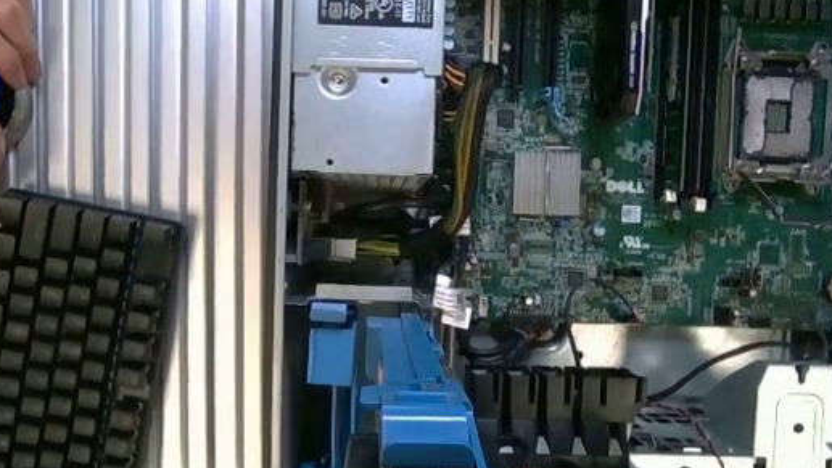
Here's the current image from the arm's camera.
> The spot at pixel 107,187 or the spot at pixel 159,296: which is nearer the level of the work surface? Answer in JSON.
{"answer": "spot at pixel 107,187"}
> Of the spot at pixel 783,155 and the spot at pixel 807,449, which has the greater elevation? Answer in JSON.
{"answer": "spot at pixel 807,449"}
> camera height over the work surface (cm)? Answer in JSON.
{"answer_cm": 45.7}
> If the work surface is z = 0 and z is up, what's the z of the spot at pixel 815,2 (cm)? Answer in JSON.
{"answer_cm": 3.0}
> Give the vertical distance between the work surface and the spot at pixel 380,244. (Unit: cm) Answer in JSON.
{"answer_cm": 9.6}
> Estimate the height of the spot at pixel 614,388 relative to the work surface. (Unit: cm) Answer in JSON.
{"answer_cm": 10.3}
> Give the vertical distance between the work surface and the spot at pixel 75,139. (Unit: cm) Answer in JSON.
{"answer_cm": 0.0}
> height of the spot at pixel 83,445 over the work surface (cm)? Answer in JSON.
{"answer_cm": 3.8}
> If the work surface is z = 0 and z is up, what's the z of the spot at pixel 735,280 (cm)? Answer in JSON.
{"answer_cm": 3.5}
